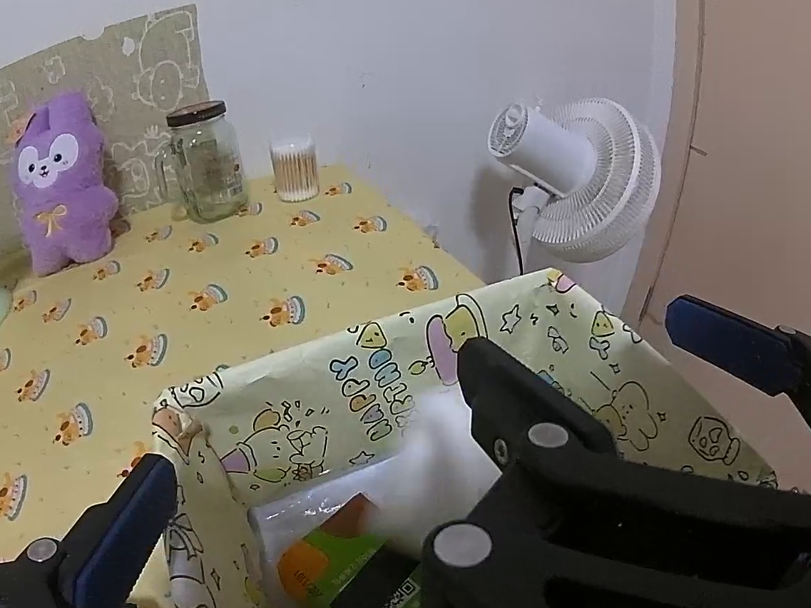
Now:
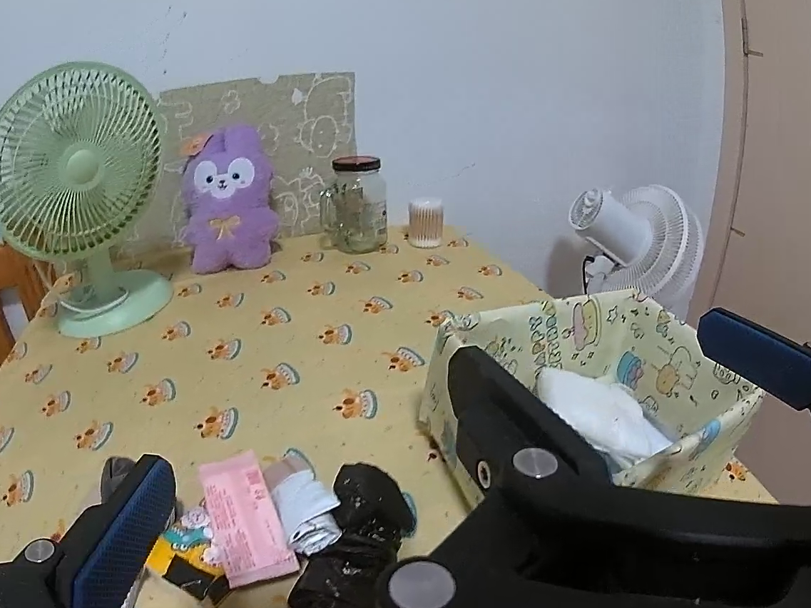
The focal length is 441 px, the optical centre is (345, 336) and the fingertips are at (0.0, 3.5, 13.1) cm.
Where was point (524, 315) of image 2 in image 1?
[319, 360]
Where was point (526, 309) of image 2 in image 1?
[323, 348]
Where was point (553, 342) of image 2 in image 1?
[394, 385]
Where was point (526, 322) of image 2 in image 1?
[323, 370]
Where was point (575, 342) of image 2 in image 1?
[440, 375]
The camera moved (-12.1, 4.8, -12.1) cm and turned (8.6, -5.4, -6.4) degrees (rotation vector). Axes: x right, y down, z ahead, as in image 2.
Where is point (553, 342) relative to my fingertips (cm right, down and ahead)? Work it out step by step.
Same point in image 1: (394, 385)
Lens distortion: too large to triangulate
Estimated depth ≈ 30.6 cm
Right of the camera ≈ 15.7 cm
Down from the camera ≈ 0.5 cm
From the fingertips = (right, down, depth) - fingertips = (15.7, 0.5, 30.6) - (0.0, 3.5, 13.1) = (15.7, -3.0, 17.5) cm
If I closed now, would that point be between the fingertips? no
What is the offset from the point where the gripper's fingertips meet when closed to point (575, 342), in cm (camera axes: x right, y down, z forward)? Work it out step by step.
Same point in image 1: (440, 375)
Lens distortion: large, but it mostly cancels out here
With the camera's turn undone = (440, 375) rotated by (-8.6, 5.4, 6.4) degrees = (479, 458)
Shift in y = 458 - 342 = 116 px
Pixels from centre = 458 - 336 = 122 px
Depth = (focal length · move down - pixels from centre · move ahead) / shift = (441 · 4.8 - 122 · (-12.1)) / 116 = (2116.8 - (-1476.2)) / 116 = 3593 / 116 = 31.0 cm
Right of the camera ≈ 17.9 cm
Down from the camera ≈ 0.5 cm
From the fingertips = (right, down, depth) - fingertips = (17.9, 0.5, 31.0) - (0.0, 3.5, 13.1) = (17.9, -3.0, 17.9) cm
If I closed now, would that point be between the fingertips? no
